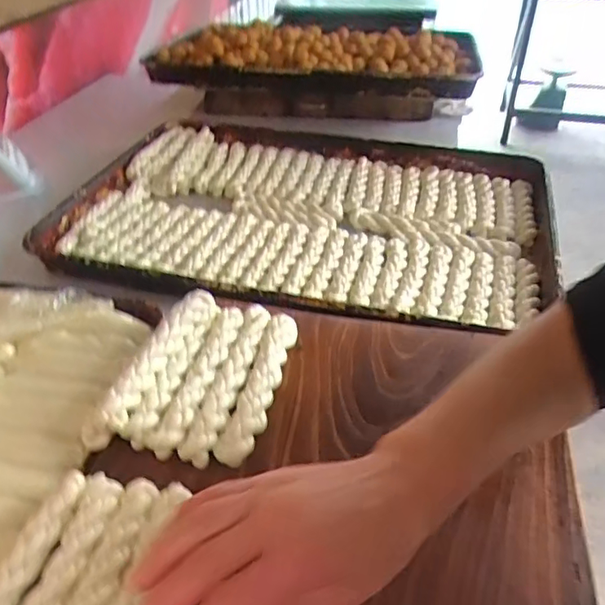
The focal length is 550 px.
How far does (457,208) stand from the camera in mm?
754

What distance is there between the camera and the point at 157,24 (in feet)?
4.903

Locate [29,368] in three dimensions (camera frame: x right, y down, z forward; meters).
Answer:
(-0.248, 0.060, 0.502)

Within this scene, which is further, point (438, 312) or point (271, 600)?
point (438, 312)

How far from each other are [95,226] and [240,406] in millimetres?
394

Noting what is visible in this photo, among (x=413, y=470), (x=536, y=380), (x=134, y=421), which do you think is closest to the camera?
(x=413, y=470)

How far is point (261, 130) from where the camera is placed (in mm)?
979

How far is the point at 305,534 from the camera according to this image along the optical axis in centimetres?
27.0

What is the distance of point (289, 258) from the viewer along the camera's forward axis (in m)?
0.659

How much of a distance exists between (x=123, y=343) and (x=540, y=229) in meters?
0.533

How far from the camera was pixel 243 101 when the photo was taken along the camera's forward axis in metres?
1.021

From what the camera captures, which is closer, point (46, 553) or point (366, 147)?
point (46, 553)

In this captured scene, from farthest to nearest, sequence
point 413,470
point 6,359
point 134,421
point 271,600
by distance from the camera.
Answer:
1. point 6,359
2. point 134,421
3. point 413,470
4. point 271,600

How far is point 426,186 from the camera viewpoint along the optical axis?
2.613ft

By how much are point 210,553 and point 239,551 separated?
0.051 ft

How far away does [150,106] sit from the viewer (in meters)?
1.198

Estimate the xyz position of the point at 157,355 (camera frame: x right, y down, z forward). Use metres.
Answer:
(-0.118, 0.043, 0.448)

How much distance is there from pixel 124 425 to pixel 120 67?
1.148m

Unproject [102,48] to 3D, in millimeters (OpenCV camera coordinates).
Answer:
(-435, -552, 1200)

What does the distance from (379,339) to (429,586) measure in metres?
0.223

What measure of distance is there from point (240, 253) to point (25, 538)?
1.313ft

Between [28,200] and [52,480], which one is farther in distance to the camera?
[28,200]

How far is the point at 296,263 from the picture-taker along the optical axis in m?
0.654
